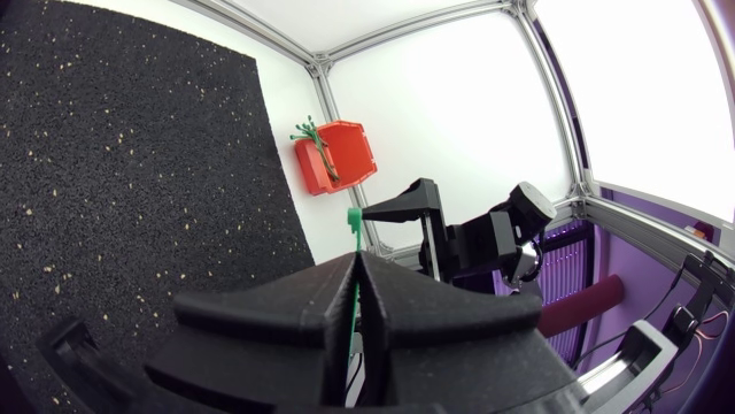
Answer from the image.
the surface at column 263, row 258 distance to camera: 0.371 m
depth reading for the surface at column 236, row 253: 0.321 m
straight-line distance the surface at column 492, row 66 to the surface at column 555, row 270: 2.630 m
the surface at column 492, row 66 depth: 0.693 m
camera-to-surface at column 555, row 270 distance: 2.150 m
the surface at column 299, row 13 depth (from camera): 0.551 m
